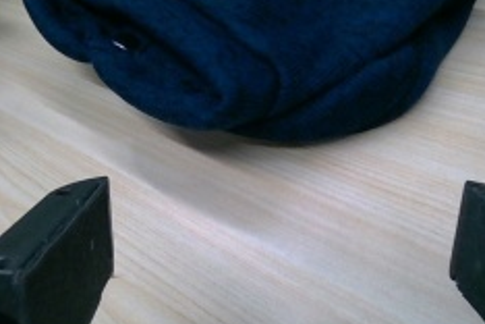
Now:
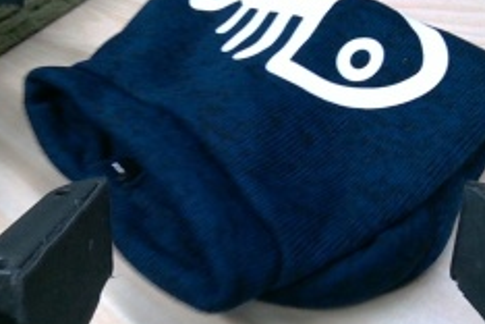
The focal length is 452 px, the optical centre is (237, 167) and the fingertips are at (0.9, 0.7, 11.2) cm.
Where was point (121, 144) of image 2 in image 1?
[121, 11]
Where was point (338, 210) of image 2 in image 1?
[330, 48]
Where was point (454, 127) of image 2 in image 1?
out of view
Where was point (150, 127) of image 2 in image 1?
out of view
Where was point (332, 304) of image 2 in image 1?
[328, 133]
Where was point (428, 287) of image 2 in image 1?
[415, 121]
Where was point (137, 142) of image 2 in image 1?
[137, 5]
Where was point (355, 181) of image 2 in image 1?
[343, 29]
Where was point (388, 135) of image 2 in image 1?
out of view
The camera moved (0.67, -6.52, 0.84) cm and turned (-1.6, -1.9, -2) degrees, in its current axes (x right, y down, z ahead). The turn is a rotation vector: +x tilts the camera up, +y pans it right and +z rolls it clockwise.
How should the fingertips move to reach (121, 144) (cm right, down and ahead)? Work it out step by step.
Match in image 1: (121, 11)
Lens distortion: small
Without the rotation = (121, 11) rotated by (1.6, 1.9, 2) degrees = (141, -6)
Shift in y = -6 - 144 = -150 px
Pixels from centre = -6 - 167 = -173 px
Depth = (focal length · move down - pixels from centre · move ahead) / shift = (452 · (-6.52) - (-173) · 0.84) / (-150) = (-2947.04 - (-145.32)) / (-150) = -2801.72 / (-150) = 18.7 cm
Right of the camera = (x - centre x) · depth / focal length = (121 - 237) · 18.7 / 452 = -4.8 cm
Down from the camera = (y - centre y) · depth / focal length = (144 - 167) · 18.7 / 452 = -1.0 cm
Offset = (right, down, depth) - fingertips = (-4.8, -1.0, 18.7) - (0.9, 0.7, 11.2) = (-5.7, -1.7, 7.5) cm
If I closed now, would that point be between the fingertips? no
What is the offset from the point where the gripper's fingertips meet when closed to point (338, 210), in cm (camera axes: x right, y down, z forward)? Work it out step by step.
Match in image 1: (330, 48)
Lens distortion: small
Without the rotation = (330, 48) rotated by (1.6, 1.9, 2) degrees = (351, 37)
Shift in y = 37 - 210 = -173 px
Pixels from centre = 37 - 167 = -130 px
Depth = (focal length · move down - pixels from centre · move ahead) / shift = (452 · (-6.52) - (-130) · 0.84) / (-173) = (-2947.04 - (-109.2)) / (-173) = -2837.84 / (-173) = 16.4 cm
Right of the camera = (x - centre x) · depth / focal length = (338 - 237) · 16.4 / 452 = 3.7 cm
Down from the camera = (y - centre y) · depth / focal length = (210 - 167) · 16.4 / 452 = 1.6 cm
Offset = (right, down, depth) - fingertips = (3.7, 1.6, 16.4) - (0.9, 0.7, 11.2) = (2.8, 0.9, 5.2) cm
If I closed now, would that point be between the fingertips? no
